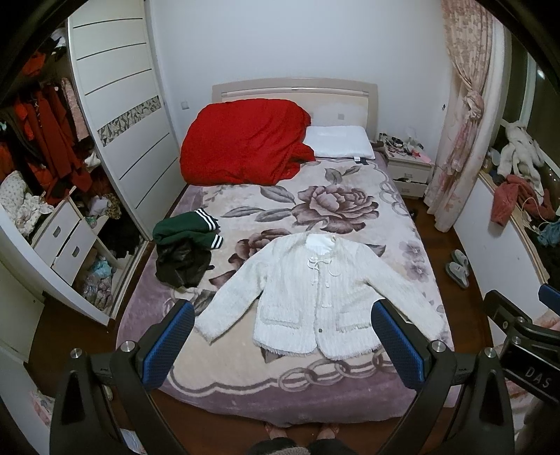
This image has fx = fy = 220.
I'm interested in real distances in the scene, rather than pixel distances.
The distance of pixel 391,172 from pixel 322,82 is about 0.93 m.
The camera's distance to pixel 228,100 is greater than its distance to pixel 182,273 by 0.66 m.
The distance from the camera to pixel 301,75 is 1.33 m.
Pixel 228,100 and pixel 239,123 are 0.51 m apart.
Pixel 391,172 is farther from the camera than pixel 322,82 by 0.24 m.
